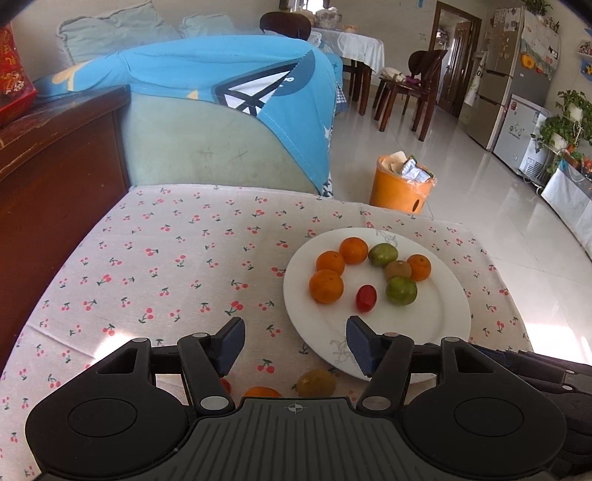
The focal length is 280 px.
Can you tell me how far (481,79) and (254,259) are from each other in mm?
3649

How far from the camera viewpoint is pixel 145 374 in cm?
6.7

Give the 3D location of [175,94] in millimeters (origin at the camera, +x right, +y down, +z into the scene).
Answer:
(-167, -223, 306)

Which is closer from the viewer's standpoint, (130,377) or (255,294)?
(130,377)

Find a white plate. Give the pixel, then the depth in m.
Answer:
(436, 325), 0.255 m

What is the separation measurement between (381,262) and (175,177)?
1.082 feet

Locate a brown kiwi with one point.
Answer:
(398, 268)

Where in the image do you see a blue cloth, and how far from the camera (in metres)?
(221, 88), 0.300 metres

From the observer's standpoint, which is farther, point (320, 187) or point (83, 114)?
point (320, 187)

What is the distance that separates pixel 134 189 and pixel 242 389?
35.8 cm

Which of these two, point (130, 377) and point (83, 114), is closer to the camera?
point (130, 377)

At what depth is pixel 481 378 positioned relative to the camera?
6.1 centimetres

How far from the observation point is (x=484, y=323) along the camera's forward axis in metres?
0.27

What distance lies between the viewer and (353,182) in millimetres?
1199

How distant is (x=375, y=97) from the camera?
2547 millimetres

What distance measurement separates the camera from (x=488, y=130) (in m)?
2.25

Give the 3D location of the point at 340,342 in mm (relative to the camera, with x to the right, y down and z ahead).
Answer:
(38, 75, 231)

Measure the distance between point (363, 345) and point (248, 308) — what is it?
6.58 inches

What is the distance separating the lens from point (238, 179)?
0.39 meters

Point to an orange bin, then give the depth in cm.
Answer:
[400,187], 74.3 cm

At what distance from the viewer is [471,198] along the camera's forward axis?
131.0cm

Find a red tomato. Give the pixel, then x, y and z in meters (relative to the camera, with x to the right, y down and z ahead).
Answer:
(365, 298), at (0.066, 0.040, 0.257)
